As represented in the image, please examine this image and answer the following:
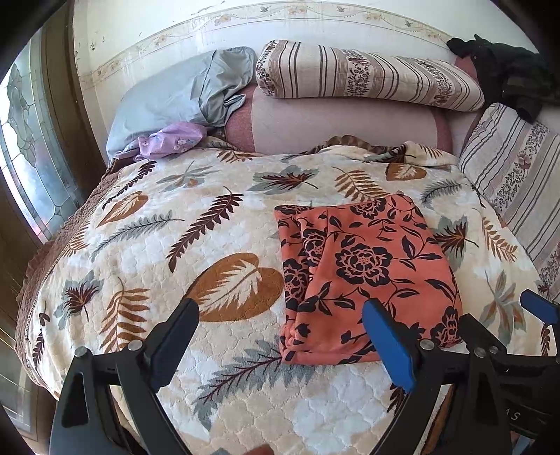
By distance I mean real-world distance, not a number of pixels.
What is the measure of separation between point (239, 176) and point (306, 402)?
47.8 cm

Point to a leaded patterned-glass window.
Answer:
(25, 139)

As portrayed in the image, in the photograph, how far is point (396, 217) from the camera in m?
0.312

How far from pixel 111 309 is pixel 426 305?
429 mm

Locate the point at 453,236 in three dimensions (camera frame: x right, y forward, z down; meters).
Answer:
(0.344, 0.321, -0.009)

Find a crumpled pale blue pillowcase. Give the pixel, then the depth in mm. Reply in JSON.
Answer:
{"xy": [174, 102], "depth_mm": 551}

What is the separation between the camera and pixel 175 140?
0.527 meters

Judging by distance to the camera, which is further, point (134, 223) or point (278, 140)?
point (278, 140)

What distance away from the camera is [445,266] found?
222 millimetres

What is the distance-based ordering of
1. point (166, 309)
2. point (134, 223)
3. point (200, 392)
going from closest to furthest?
point (200, 392)
point (166, 309)
point (134, 223)

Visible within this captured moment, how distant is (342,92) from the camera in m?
0.472

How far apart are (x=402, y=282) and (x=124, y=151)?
0.856m

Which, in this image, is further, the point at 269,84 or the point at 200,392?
the point at 269,84

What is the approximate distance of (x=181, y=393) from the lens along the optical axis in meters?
0.176

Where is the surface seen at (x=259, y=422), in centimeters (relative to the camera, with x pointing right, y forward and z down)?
(-1.9, 15.7, 18.2)

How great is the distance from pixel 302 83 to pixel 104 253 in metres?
0.620

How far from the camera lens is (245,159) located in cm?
56.9

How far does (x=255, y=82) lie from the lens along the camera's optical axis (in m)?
0.616

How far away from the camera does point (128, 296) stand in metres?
0.266

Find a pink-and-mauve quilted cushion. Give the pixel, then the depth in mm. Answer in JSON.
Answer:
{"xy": [343, 122], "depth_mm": 541}

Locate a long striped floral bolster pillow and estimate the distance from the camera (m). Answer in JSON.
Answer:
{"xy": [368, 75], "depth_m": 0.391}
